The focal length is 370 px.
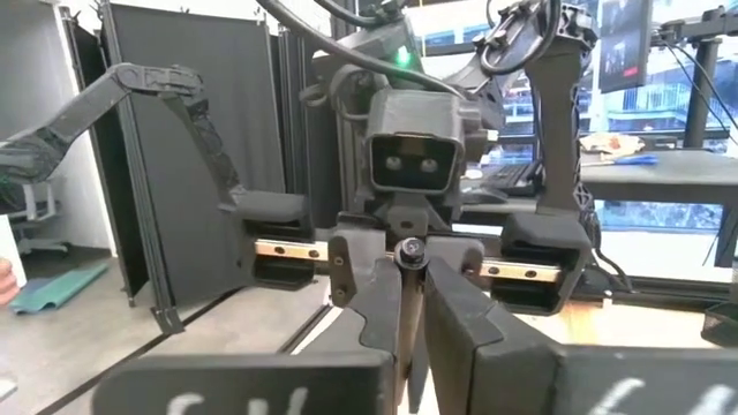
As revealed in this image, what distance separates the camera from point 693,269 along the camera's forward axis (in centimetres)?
65.1

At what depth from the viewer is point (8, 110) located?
288.8 cm

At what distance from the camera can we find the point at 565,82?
456mm

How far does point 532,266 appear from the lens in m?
0.173

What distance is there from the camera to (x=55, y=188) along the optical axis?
337.2cm

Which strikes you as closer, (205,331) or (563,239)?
(563,239)

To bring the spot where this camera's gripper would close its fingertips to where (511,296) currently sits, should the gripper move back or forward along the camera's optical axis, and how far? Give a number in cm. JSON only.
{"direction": "forward", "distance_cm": 7.0}

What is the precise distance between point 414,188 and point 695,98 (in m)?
1.347

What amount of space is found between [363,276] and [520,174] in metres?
1.017

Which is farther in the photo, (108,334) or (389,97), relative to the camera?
(108,334)

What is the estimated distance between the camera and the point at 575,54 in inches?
17.09

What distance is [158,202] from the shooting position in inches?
83.85

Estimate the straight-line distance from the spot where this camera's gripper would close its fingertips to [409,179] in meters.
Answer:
0.092

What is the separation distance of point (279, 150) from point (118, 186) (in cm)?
99.7

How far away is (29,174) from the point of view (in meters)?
0.541

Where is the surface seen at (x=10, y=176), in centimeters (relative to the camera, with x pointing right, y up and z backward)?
(-51.9, 4.3, -52.9)

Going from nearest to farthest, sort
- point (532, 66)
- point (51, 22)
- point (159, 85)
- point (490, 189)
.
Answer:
point (532, 66) → point (159, 85) → point (490, 189) → point (51, 22)

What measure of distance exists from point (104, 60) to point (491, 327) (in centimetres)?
263.3

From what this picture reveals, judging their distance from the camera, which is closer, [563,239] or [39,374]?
[563,239]

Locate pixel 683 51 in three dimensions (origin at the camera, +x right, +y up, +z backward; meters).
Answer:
(0.871, 0.440, -1.049)

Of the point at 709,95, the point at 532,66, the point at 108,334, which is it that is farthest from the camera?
the point at 108,334

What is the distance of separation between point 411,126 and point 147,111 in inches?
89.21

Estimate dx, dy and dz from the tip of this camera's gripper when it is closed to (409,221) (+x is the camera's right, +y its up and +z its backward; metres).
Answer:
(0.007, 0.011, -0.078)

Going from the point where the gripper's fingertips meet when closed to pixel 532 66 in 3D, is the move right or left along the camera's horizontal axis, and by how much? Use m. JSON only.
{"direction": "right", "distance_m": 0.182}

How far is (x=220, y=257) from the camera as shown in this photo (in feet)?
8.070

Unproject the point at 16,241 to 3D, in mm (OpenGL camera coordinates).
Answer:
(-3269, -315, -3383)

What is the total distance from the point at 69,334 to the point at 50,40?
2060 mm
